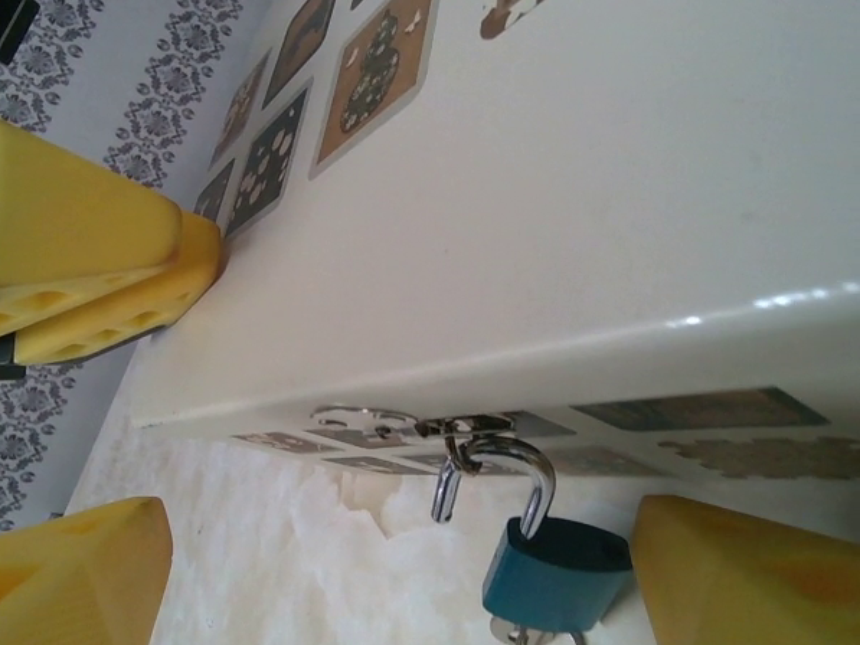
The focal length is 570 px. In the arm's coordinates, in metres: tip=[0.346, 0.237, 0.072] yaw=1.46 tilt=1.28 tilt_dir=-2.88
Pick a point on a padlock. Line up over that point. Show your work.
Padlock: pixel (558, 572)
Where the gripper would land: (519, 552)
Error right in the picture ≈ 0.004 m
Error up in the picture ≈ -0.004 m
Picture right, in the arm's axes = (cos(yaw), sin(yaw)) = (cos(1.46), sin(1.46)) = (0.111, 0.994)
Picture up, in the arm's axes = (-sin(yaw), cos(yaw)) = (-0.994, 0.111)
Move = error right × picture right + error up × picture up = 0.004 × (0.111, 0.994) + (-0.004) × (-0.994, 0.111) = (0.004, 0.004) m
New position = tip + move = (0.346, 0.237) + (0.004, 0.004) = (0.350, 0.241) m
Length of the move = √(0.004² + 0.004²) = 0.006 m
Lined up to begin with (within 0.02 m)? 0.006 < 0.02, so yes
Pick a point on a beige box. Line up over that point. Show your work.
Beige box: pixel (543, 205)
Where the gripper would land: (519, 552)
Error right in the picture ≈ 0.053 m
Error up in the picture ≈ 0.015 m
Picture right, in the arm's axes = (cos(yaw), sin(yaw)) = (cos(1.46), sin(1.46)) = (0.111, 0.994)
Picture up, in the arm's axes = (-sin(yaw), cos(yaw)) = (-0.994, 0.111)
Move = error right × picture right + error up × picture up = 0.053 × (0.111, 0.994) + 0.015 × (-0.994, 0.111) = (-0.009, 0.054) m
New position = tip + move = (0.346, 0.237) + (-0.009, 0.054) = (0.337, 0.291) m
Length of the move = √((-0.009)² + 0.054²) = 0.055 m
Lined up to begin with (within 0.02 m)? 0.055 ≥ 0.02, so no
